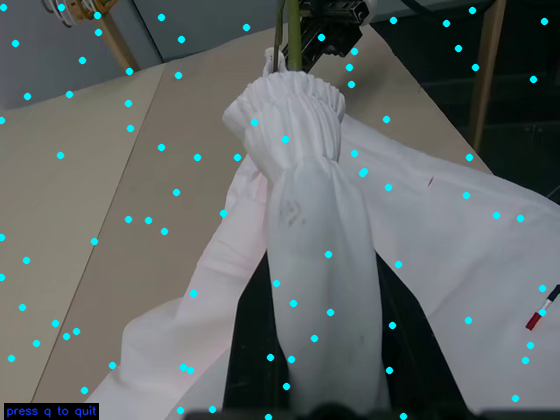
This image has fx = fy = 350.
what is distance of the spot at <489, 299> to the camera I'd say 20 centimeters.
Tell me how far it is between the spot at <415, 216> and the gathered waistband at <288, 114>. Roughly 18 centimeters in a straight line.
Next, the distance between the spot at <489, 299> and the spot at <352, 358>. 18 centimeters or so.
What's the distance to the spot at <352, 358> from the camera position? Roughly 6 centimeters from the viewpoint.
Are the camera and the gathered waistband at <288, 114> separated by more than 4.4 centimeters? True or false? True
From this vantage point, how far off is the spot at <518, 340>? Roughly 18 centimeters from the viewpoint.
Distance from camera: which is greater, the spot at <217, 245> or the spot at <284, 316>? That would be the spot at <217, 245>.
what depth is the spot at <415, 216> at Around 24 centimeters.
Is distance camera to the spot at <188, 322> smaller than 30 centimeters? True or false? True
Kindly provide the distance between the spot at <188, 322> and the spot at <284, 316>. Roughly 16 centimeters in a straight line.
